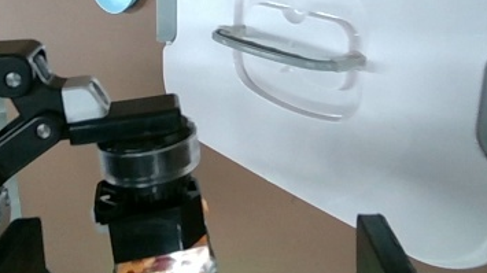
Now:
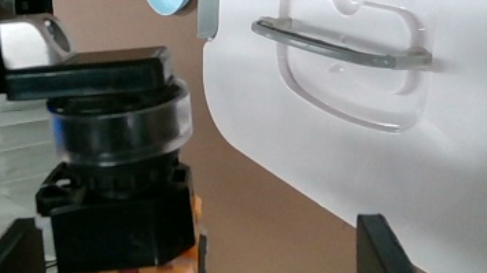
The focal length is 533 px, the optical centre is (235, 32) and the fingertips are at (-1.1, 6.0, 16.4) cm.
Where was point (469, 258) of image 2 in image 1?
[396, 215]
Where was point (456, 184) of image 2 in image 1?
[386, 159]
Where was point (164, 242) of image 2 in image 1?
[186, 235]
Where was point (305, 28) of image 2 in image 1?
[257, 34]
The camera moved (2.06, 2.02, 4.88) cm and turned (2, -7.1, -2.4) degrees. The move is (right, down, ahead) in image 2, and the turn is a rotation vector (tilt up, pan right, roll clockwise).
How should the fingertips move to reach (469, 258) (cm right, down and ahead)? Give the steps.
Match in image 1: (396, 215)
Lens distortion: small
With the camera's turn undone = (396, 215) rotated by (-2, 7.1, 2.4) degrees = (465, 254)
Disparity in x = 465 - 469 = -4 px, too small to triangulate
Estimated depth ~ 26.6 cm
Right of the camera ~ 11.9 cm
Down from the camera ~ 11.4 cm
From the fingertips = (right, down, depth) - fingertips = (11.9, 11.4, 26.6) - (-1.1, 6.0, 16.4) = (13.0, 5.4, 10.2) cm
If I closed now, would that point be between the fingertips? no
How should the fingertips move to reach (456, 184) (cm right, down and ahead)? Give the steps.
Match in image 1: (386, 159)
Lens distortion: small
With the camera's turn undone = (386, 159) rotated by (-2, 7.1, 2.4) degrees = (456, 193)
Disparity in y = 193 - 184 = 9 px, too small to triangulate
Estimated depth ~ 26.8 cm
Right of the camera = (x - centre x) * depth / focal length = (456 - 235) * 26.8 / 533 = 11.1 cm
Down from the camera = (y - centre y) * depth / focal length = (184 - 32) * 26.8 / 533 = 7.6 cm
From the fingertips = (right, down, depth) - fingertips = (11.1, 7.6, 26.8) - (-1.1, 6.0, 16.4) = (12.2, 1.6, 10.4) cm
If I closed now, would that point be between the fingertips? no
